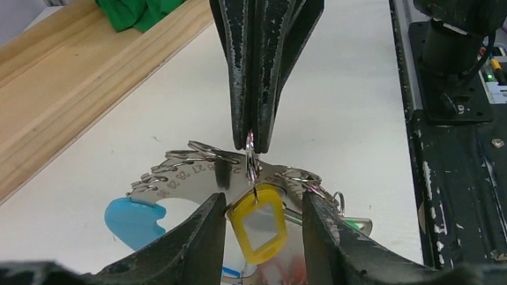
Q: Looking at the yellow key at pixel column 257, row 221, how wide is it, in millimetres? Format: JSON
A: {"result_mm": 21}
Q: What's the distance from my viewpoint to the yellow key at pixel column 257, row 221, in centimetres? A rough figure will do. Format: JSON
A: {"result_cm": 14}
